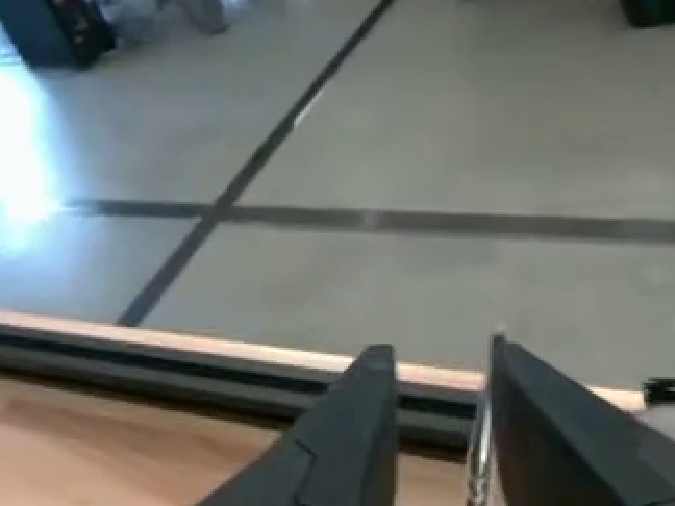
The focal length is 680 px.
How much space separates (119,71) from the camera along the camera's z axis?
3.031m

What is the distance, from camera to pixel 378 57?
2.511m

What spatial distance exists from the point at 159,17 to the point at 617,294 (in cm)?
282.3

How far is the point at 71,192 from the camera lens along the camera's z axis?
230.3cm

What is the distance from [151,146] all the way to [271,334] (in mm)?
1140

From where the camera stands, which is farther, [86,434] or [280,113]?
[280,113]

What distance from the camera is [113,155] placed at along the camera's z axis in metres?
2.427

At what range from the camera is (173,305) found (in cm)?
171.9

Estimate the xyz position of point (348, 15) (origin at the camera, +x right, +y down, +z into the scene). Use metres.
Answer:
(0.055, -1.005, 2.878)

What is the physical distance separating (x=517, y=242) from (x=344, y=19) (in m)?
1.644

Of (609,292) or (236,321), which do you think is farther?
(236,321)

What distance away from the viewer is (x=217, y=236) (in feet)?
6.216

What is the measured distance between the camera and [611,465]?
0.213 feet

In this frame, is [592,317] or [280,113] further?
[280,113]

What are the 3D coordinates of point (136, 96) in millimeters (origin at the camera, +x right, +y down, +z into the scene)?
(-793, -622, 2767)

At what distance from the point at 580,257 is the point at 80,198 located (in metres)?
1.581

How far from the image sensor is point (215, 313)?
1.651 m
